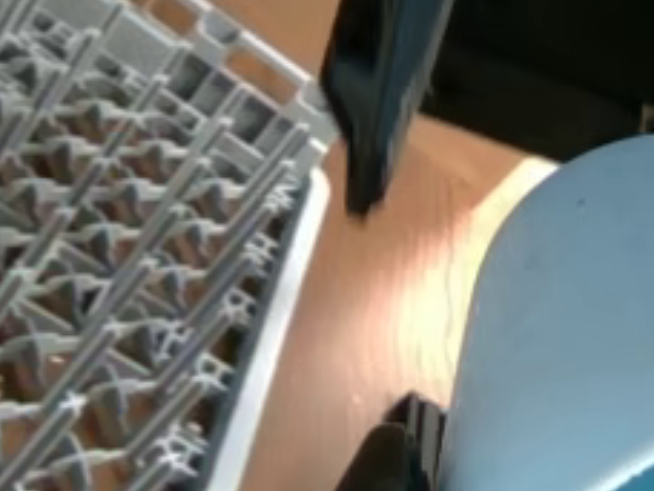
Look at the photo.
Pixel 210,472 and pixel 130,190: how much farther off is the second one (m)?
0.107
What's nearer the camera in this picture, pixel 96,110 or pixel 466,219?
pixel 96,110
Say the depth of pixel 170,50. (in m)
0.744
